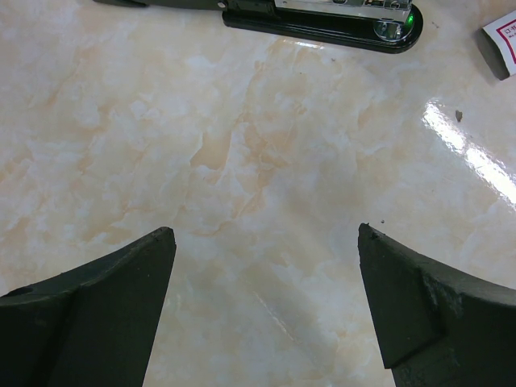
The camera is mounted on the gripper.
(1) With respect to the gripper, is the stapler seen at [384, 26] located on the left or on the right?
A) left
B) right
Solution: B) right
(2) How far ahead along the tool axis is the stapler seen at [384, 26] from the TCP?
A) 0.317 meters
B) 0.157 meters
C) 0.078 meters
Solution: B) 0.157 meters
